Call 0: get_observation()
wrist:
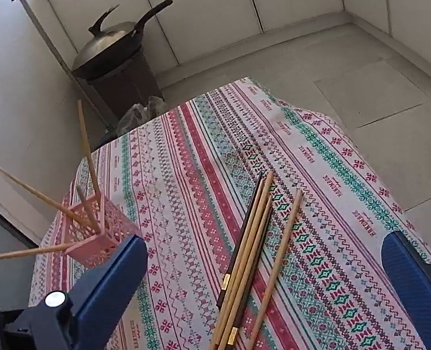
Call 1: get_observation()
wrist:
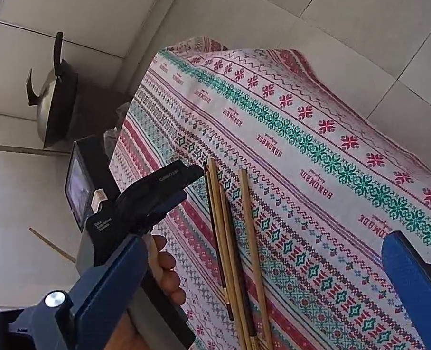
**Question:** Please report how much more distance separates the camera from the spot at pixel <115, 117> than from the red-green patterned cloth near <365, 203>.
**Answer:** 33.6 in

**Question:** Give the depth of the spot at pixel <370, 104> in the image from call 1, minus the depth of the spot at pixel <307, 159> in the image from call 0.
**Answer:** 2.5 in

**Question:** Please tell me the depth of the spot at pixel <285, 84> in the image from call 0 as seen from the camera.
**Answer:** 39.6 in

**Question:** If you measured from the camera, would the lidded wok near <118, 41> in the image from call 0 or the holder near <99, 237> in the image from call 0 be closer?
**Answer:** the holder

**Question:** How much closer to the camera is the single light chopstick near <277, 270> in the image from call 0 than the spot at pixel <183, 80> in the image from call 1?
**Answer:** 4.4 in

